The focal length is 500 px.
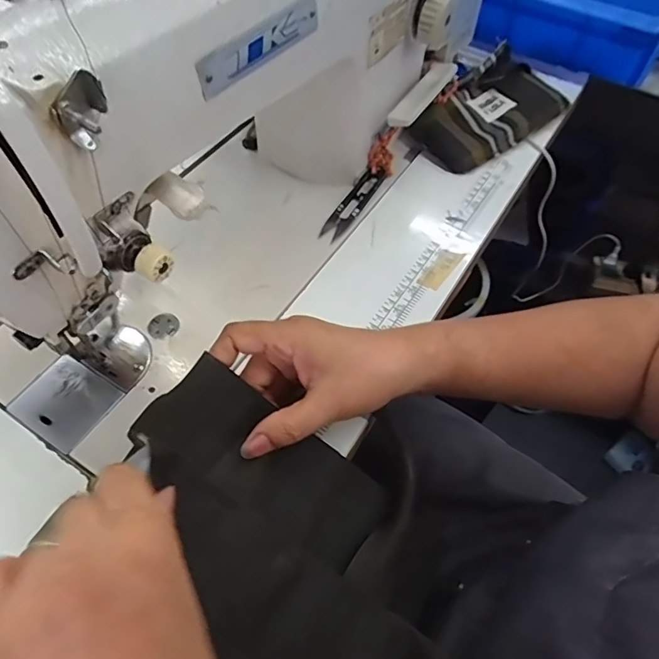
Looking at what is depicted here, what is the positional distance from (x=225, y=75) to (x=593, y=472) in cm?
54.4

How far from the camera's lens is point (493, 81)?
21.60 inches

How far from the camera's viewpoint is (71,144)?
0.23m

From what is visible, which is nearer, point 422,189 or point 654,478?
point 654,478

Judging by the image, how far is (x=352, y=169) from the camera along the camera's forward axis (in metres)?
0.49

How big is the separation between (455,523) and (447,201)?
12.05 inches

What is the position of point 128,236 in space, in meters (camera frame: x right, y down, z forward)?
(-0.113, -0.052, 0.283)

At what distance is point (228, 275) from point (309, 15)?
0.20 meters

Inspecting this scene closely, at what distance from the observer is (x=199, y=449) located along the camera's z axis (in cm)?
30.6

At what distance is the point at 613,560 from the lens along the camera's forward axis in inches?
9.41

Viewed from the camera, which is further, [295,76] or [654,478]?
[295,76]

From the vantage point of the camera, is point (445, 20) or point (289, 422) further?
point (445, 20)

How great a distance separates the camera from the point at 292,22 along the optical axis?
0.31 m

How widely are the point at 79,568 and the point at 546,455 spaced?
53.6cm

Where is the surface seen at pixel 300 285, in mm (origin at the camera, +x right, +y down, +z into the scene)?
(-25, -38, 432)

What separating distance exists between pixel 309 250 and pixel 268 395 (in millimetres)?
162

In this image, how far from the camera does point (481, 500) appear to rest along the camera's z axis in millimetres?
498

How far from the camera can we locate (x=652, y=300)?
371 mm

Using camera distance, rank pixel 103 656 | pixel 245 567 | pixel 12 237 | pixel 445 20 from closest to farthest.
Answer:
pixel 103 656, pixel 12 237, pixel 245 567, pixel 445 20

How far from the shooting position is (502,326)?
1.171 feet

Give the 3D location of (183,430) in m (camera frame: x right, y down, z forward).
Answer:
(-0.088, 0.061, 0.304)

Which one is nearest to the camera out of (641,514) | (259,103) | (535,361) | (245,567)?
(641,514)

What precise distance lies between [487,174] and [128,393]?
39.6 centimetres
